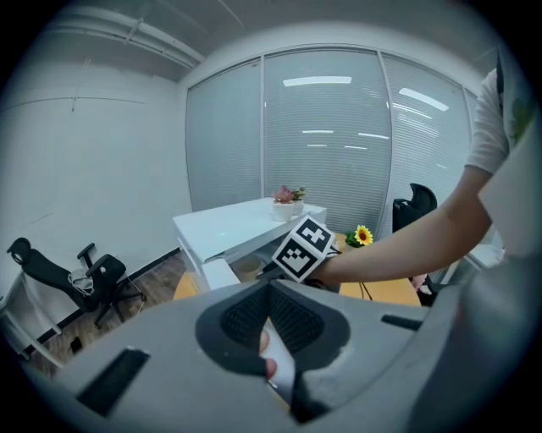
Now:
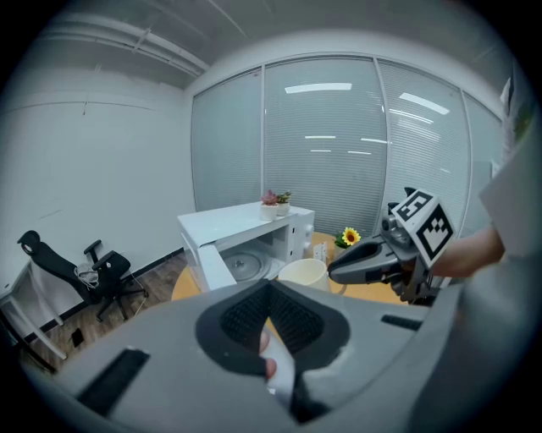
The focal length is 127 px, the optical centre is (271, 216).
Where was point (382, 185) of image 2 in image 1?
[385, 181]
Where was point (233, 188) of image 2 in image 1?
[231, 185]
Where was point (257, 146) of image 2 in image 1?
[255, 141]
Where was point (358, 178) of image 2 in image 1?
[362, 173]
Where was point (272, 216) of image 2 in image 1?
[287, 215]
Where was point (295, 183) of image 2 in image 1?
[294, 179]
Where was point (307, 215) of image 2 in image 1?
[320, 213]
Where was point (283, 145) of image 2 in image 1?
[283, 139]
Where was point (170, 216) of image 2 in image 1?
[165, 217]
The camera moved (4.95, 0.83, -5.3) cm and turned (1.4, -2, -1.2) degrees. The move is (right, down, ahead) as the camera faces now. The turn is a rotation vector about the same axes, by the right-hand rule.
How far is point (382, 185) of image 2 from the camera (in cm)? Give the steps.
Match in image 1: (385, 181)
Lens distortion: too large to triangulate
Depth ≈ 84.4 cm
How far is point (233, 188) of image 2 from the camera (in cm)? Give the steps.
Match in image 1: (231, 185)
Lens distortion: small
With the camera's turn undone = (231, 185) rotated by (-1.4, 2, 1.2) degrees = (237, 188)
Shift in x = 237 - 233 = 4 px, too small to triangulate
Depth ≈ 138.0 cm
